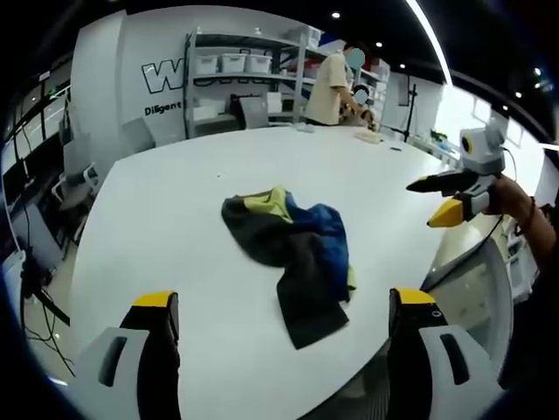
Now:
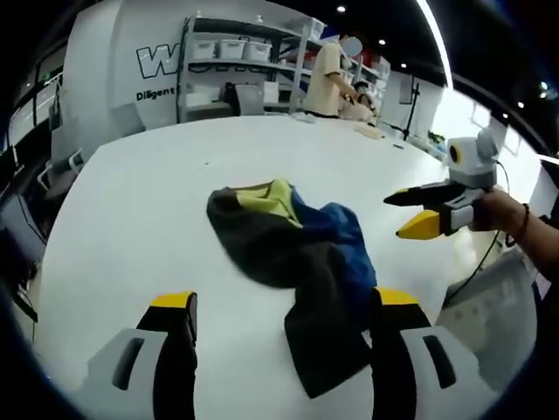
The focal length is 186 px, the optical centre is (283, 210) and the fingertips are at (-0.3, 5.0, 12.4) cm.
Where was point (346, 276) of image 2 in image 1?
[323, 257]
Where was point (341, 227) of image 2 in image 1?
[325, 222]
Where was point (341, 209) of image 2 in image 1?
[325, 208]
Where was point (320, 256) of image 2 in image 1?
[302, 242]
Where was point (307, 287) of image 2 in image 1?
[292, 264]
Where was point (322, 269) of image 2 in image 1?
[304, 252]
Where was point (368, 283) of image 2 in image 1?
[340, 262]
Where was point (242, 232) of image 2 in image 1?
[248, 228]
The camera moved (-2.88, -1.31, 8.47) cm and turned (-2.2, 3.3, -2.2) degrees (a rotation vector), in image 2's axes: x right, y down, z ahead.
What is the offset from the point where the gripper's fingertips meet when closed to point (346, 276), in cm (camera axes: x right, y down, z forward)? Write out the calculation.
Same point in image 1: (323, 257)
Lens distortion: too large to triangulate
Depth by eye ≈ 20.0 cm
Right of the camera ≈ 7.3 cm
Down from the camera ≈ 7.7 cm
From the fingertips = (right, down, depth) − fingertips = (7.3, 7.7, 20.0) − (-0.3, 5.0, 12.4) = (7.6, 2.7, 7.6) cm
Is that point where the fingertips would close? no
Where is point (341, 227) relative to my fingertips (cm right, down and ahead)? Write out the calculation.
Same point in image 1: (325, 222)
Lens distortion: small
Without the rotation = (325, 222) rotated by (2.2, -3.3, 2.2) degrees = (313, 216)
Parallax in x = 313 − 341 = -28 px
Pixels from centre = 313 − 283 = 30 px
Depth = (focal length × move right − pixels from centre × move ahead) / parallax = (186 × (-2.88) − 30 × 8.47) / (-28) = (-535.68 − 254.1) / (-28) = -789.78 / (-28) = 28.2 cm
Right of the camera ≈ 9.2 cm
Down from the camera ≈ 2.8 cm
From the fingertips = (right, down, depth) − fingertips = (9.2, 2.8, 28.2) − (-0.3, 5.0, 12.4) = (9.5, -2.2, 15.8) cm
Is that point where the fingertips would close? no
